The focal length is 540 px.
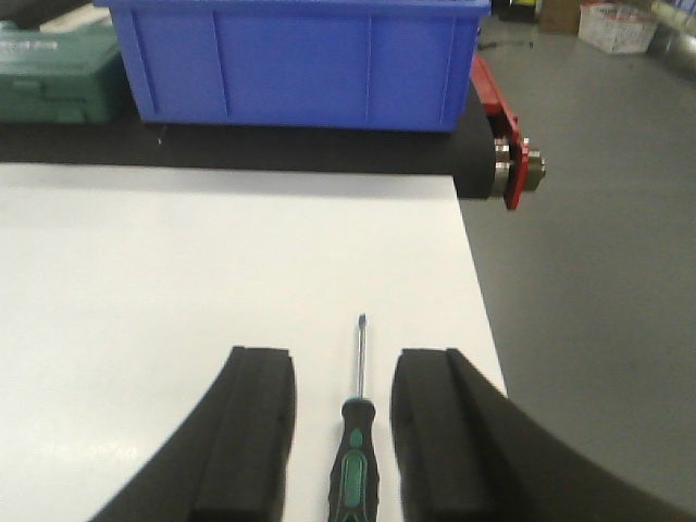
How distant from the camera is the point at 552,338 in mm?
1540

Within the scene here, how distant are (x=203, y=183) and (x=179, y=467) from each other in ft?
2.149

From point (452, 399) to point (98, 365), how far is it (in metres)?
0.429

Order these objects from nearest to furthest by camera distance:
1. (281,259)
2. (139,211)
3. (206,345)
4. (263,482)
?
(263,482) → (206,345) → (281,259) → (139,211)

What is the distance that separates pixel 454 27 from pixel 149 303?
0.470m

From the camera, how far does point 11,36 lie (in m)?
0.838

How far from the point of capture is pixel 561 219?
203.9 centimetres

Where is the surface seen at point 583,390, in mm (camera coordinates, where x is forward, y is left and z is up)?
(1393, -604, -380)

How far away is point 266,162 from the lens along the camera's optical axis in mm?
733

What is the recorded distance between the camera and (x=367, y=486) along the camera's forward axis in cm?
35.1

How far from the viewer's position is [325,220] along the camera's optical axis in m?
0.637

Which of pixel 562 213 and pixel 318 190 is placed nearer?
pixel 318 190

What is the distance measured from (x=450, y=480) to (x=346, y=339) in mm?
406

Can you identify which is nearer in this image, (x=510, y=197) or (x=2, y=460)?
(x=2, y=460)

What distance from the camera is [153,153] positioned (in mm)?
737

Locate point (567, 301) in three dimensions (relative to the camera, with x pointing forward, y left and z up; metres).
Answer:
(1.666, -0.674, -0.181)

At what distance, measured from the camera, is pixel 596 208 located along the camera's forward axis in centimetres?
210.6

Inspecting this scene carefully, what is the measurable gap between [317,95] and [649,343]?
4.262ft

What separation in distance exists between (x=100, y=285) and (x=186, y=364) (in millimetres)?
150

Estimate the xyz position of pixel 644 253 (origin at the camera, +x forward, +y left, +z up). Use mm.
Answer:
(1871, -1020, -37)

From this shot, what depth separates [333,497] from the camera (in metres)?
0.352

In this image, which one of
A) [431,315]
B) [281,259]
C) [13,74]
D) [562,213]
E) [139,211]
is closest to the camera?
[431,315]
